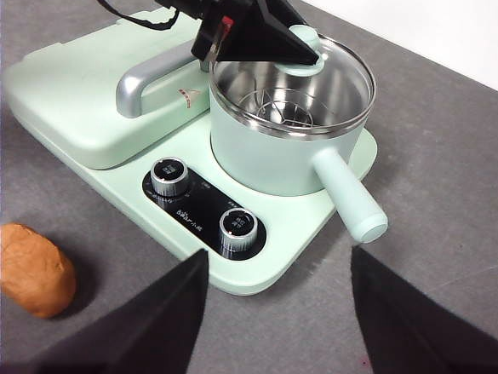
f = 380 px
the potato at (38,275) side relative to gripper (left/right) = left
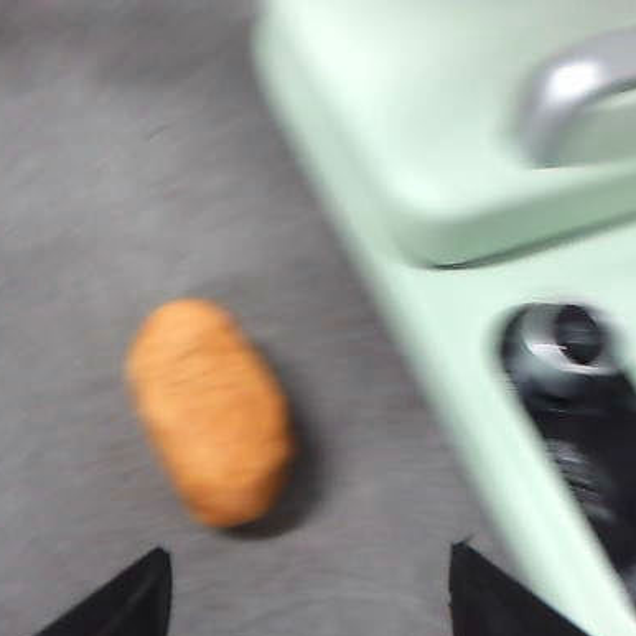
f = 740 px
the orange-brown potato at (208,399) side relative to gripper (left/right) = left
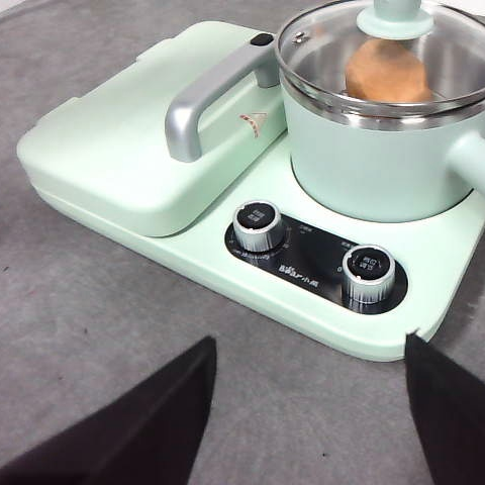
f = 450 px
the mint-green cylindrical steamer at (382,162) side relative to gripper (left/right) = right
